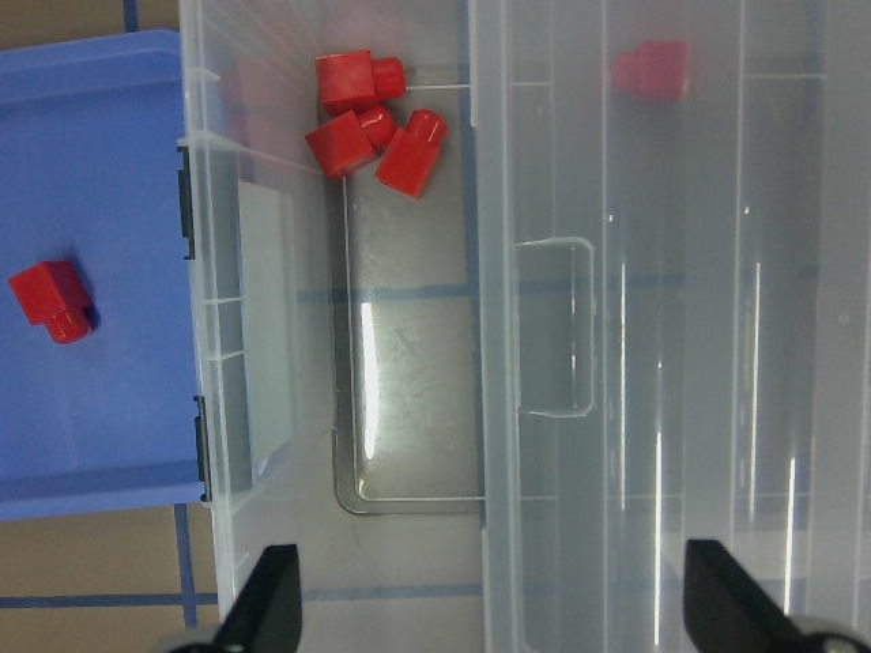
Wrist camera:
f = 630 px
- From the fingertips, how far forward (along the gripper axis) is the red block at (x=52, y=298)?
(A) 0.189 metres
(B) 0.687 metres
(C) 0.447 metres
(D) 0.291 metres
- (D)
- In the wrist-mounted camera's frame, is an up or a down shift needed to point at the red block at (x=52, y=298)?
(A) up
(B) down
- (A)
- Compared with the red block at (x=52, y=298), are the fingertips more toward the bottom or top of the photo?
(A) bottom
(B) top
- (A)
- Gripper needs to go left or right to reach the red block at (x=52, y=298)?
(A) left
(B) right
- (A)
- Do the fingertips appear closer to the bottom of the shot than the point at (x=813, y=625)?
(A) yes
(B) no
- (B)
